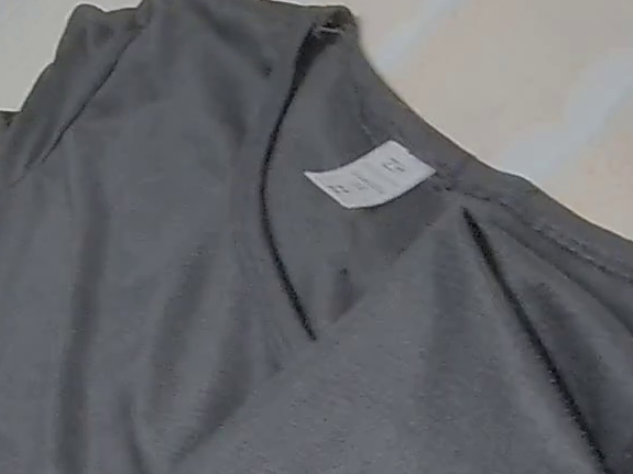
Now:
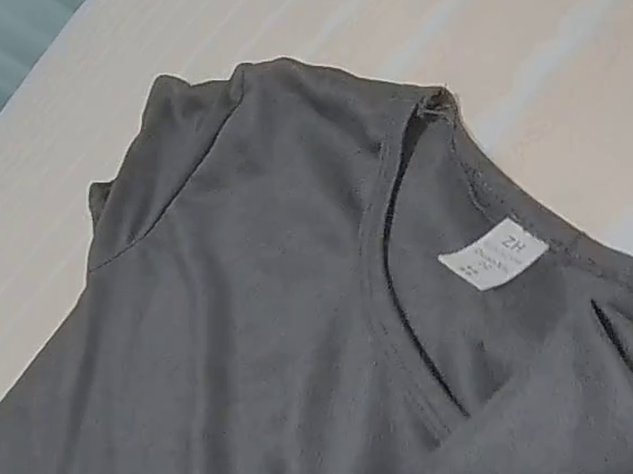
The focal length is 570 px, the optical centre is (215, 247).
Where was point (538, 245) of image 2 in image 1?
[422, 169]
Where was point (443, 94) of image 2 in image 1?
[343, 13]
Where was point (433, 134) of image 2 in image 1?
[329, 55]
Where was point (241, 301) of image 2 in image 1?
[118, 229]
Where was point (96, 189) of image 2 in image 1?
[1, 118]
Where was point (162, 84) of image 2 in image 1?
[80, 12]
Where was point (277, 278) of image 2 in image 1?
[155, 204]
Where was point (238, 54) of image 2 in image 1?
out of view
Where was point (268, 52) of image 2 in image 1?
out of view
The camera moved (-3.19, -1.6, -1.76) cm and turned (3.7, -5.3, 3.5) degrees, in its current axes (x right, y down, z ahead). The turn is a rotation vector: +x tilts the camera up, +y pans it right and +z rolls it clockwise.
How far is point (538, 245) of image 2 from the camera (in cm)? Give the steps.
Same point in image 1: (422, 169)
Lens distortion: too large to triangulate
Depth ≈ 16.9 cm
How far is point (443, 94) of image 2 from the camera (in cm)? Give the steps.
Same point in image 1: (343, 13)
Lens distortion: too large to triangulate
Depth ≈ 22.7 cm
